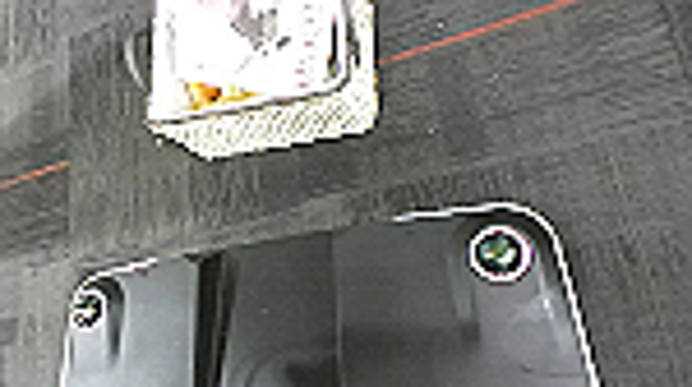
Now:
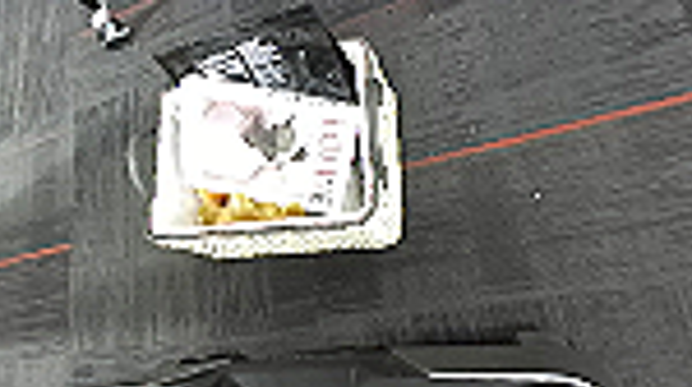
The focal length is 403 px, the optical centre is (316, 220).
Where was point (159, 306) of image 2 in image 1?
[156, 206]
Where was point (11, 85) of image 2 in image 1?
[3, 18]
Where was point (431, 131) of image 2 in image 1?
[403, 29]
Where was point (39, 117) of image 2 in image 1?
[33, 46]
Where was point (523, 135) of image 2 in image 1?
[482, 27]
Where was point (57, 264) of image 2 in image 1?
[57, 181]
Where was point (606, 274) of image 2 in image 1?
[549, 138]
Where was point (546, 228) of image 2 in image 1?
[501, 103]
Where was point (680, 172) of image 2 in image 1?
[613, 48]
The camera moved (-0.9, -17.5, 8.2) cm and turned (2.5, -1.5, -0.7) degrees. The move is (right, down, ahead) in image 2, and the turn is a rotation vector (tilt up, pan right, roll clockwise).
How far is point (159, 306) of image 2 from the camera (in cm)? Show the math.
Same point in image 1: (156, 206)
Lens distortion: small
Without the rotation = (156, 206) rotated by (-2.5, 1.5, 0.7) degrees = (168, 222)
Disparity in y = 222 - 306 = -84 px
Pixels from centre = 222 - 220 = 2 px
Depth = (focal length × move down - pixels from centre × move ahead) / disparity = (403 × (-17.5) - 2 × 8.2) / (-84) = (-7052.5 - 16.4) / (-84) = -7068.9 / (-84) = 84.2 cm
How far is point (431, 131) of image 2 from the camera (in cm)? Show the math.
Same point in image 1: (403, 29)
Lens distortion: small
Without the rotation = (403, 29) rotated by (-2.5, 1.5, 0.7) degrees = (415, 50)
Disparity in y = 50 - 131 = -81 px
Pixels from centre = 50 - 220 = -170 px
Depth = (focal length × move down - pixels from centre × move ahead) / disparity = (403 × (-17.5) - (-170) × 8.2) / (-81) = (-7052.5 - (-1394)) / (-81) = -5658.5 / (-81) = 69.9 cm
